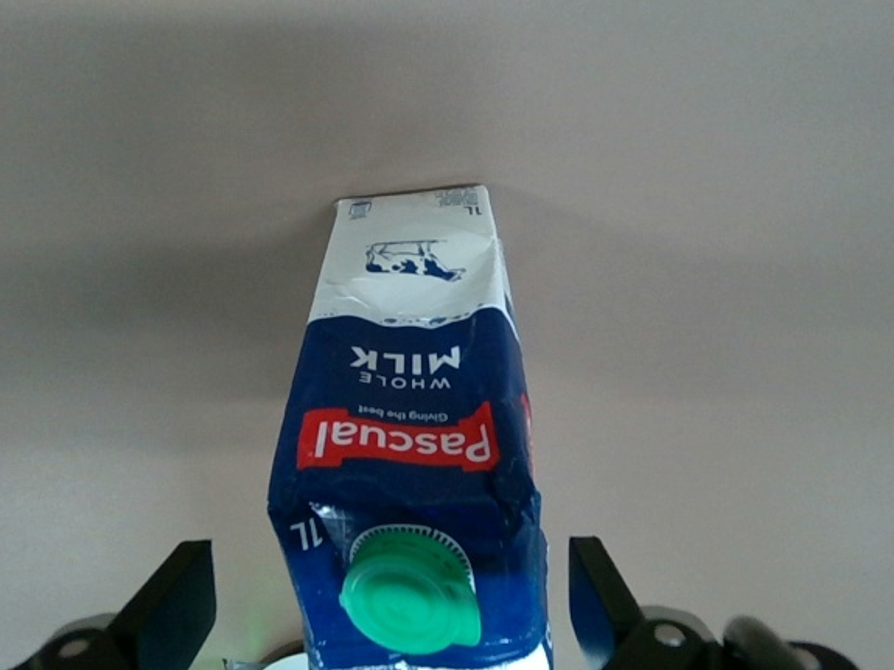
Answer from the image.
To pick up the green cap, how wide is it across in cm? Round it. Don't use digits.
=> three centimetres
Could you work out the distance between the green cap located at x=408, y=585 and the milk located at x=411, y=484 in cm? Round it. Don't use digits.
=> two centimetres
